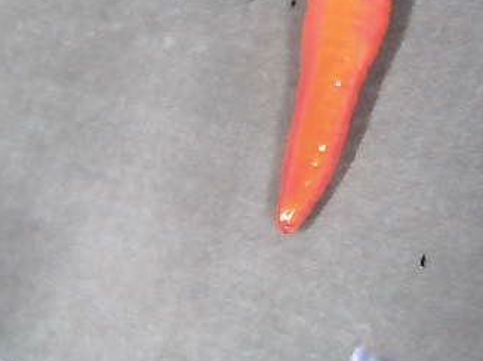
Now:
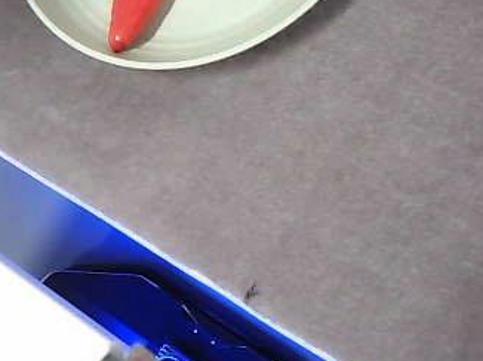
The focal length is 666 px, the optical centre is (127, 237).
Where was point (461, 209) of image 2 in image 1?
[298, 306]
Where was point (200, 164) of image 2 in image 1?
[79, 306]
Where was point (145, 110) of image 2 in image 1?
[27, 266]
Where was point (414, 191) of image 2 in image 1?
[256, 298]
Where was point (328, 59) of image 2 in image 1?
[168, 198]
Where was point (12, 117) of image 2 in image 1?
out of view
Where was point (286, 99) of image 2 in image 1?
[140, 237]
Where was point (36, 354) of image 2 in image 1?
out of view
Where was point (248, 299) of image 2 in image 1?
out of view
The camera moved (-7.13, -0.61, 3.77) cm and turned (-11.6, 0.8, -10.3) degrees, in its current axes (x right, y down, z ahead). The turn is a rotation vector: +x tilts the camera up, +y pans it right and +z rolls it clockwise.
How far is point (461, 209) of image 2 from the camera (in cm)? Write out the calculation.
Same point in image 1: (298, 306)
Lens distortion: small
Corrected for the turn = (298, 306) rotated by (11.6, -0.8, 10.3) degrees = (284, 200)
Disparity in x = 284 - 461 = -177 px
Pixels from centre = 284 - 127 = 157 px
Depth = (focal length × move right - pixels from centre × move ahead) / disparity = (666 × (-7.13) - 157 × 3.77) / (-177) = (-4748.58 - 591.89) / (-177) = -5340.47 / (-177) = 30.2 cm
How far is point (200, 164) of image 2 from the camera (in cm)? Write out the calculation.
Same point in image 1: (79, 306)
Lens distortion: small
Corrected for the turn = (79, 306) rotated by (11.6, -0.8, 10.3) degrees = (70, 161)
Disparity in x = 70 - 200 = -130 px
Pixels from centre = 70 - 127 = -57 px
Depth = (focal length × move right - pixels from centre × move ahead) / disparity = (666 × (-7.13) - (-57) × 3.77) / (-130) = (-4748.58 - (-214.89)) / (-130) = -4533.69 / (-130) = 34.9 cm
